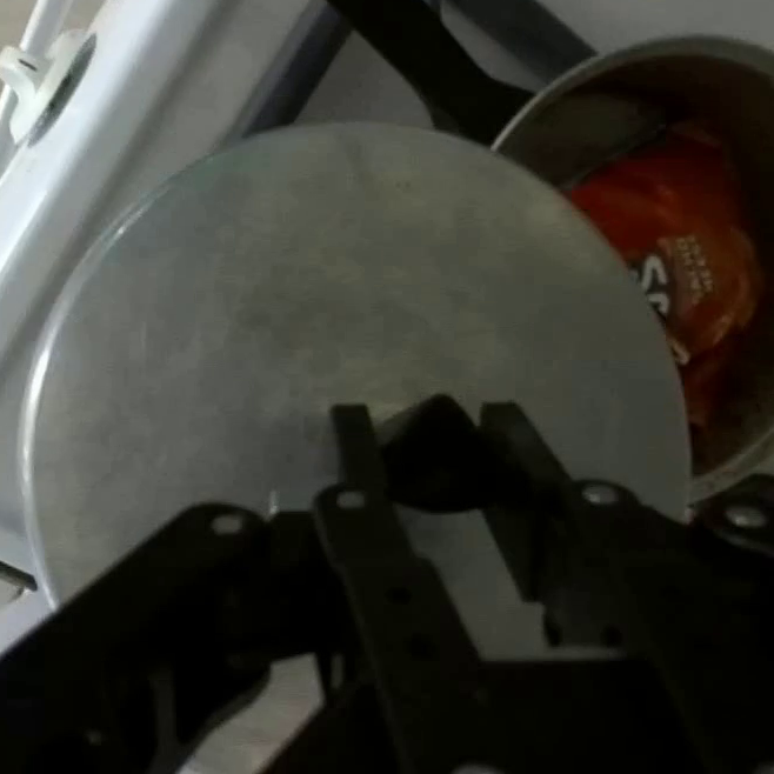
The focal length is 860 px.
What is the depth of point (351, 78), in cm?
34.5
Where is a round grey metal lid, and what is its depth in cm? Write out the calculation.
Position in the image: (351, 266)
Edges: (28, 384), (642, 300)
Size in the image = √((642 − 28)² + (384 − 300)²) = 620 px
Real size ≈ 13.6 cm
Depth = focal length × real size / size in the image = 860 × 13.6 / 620 = 18.9 cm
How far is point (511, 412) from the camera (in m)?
0.161
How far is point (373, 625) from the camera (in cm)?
9.2
